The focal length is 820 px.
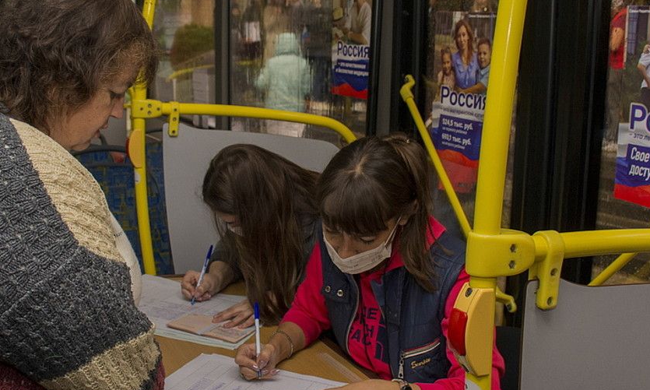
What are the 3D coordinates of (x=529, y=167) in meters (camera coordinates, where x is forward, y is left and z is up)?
(2.82, -0.70, 0.09)

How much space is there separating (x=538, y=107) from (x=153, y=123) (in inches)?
175

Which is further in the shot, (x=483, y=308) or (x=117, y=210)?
(x=117, y=210)

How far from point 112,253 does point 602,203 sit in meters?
1.98

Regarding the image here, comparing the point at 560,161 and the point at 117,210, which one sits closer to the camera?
the point at 560,161

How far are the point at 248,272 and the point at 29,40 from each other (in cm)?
130

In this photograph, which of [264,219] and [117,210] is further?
[117,210]

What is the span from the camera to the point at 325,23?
405 cm

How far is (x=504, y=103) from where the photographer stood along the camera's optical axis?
1.08 m

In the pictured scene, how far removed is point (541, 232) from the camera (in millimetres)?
1161

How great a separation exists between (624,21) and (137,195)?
1.69 meters

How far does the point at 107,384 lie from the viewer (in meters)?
1.09

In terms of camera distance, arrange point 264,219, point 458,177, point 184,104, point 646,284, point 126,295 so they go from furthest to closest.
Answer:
point 458,177 > point 184,104 > point 264,219 > point 646,284 > point 126,295

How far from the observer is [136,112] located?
2.70 m

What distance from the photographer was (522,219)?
9.54 ft

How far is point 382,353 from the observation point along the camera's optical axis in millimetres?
1948

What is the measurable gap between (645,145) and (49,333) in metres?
2.02

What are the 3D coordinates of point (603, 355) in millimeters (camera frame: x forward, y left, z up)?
(1274, -424, -244)

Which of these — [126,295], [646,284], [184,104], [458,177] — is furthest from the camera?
[458,177]

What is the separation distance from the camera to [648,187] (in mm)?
2500

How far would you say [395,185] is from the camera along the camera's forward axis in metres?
1.81

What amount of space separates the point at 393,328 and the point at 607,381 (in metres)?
0.67

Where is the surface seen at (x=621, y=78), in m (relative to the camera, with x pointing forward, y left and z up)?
(2.57, -0.92, 0.36)
